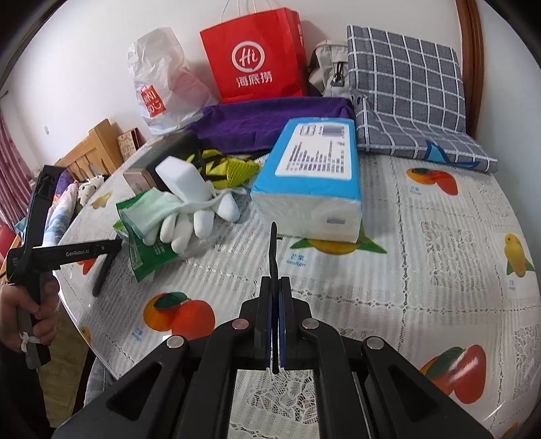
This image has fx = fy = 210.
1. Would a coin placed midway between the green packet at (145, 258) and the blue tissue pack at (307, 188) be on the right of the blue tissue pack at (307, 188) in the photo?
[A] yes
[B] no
[B]
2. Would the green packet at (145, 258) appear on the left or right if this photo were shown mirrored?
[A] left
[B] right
[B]
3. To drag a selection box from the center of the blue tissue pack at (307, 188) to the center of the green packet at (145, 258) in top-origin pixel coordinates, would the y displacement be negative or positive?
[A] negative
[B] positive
[B]
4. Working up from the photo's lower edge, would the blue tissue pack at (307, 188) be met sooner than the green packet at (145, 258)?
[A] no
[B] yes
[A]
